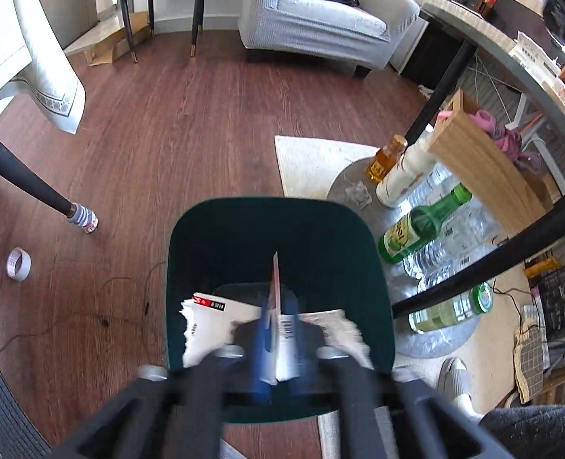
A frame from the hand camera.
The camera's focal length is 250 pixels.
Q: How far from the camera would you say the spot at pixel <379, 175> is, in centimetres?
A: approximately 49.5 centimetres
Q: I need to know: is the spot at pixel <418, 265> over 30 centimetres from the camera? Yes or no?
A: yes
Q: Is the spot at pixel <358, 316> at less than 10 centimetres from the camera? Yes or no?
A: no
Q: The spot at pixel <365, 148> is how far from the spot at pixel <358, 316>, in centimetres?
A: approximately 65.1 centimetres
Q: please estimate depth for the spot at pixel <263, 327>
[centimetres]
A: approximately 8.9 centimetres
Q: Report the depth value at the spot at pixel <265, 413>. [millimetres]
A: approximately 176 millimetres
